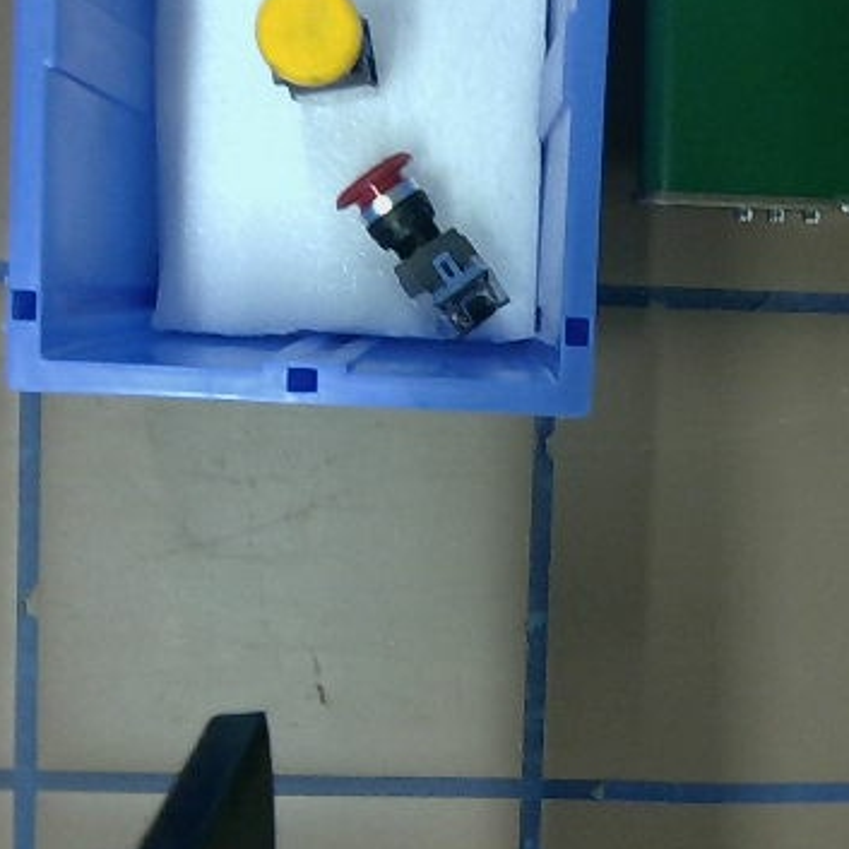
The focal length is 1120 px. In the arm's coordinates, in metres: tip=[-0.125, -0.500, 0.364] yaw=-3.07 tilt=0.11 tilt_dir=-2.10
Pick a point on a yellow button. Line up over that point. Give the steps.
Yellow button: pixel (309, 32)
Going straight down, the gripper lands at: (499, 445)
Error right in the image ≈ -0.071 m
Error up in the image ≈ 0.166 m
Image right, in the arm's axes = (cos(yaw), sin(yaw)) = (cos(-3.07), sin(-3.07)) = (-0.997, -0.072)
Image up, in the arm's axes = (-sin(yaw), cos(yaw)) = (0.072, -0.997)
Move = error right * image right + error up * image up = -0.071 * (-0.997, -0.072) + 0.166 * (0.072, -0.997) = (0.083, -0.160) m
Goal = tip + move = (-0.125, -0.500) + (0.083, -0.160) = (-0.042, -0.660) m
Length of the move = sqrt(0.083^2 + (-0.160)^2) = 0.180 m
Lined up before moving (within 0.02 m)? 0.180 >= 0.02, so no
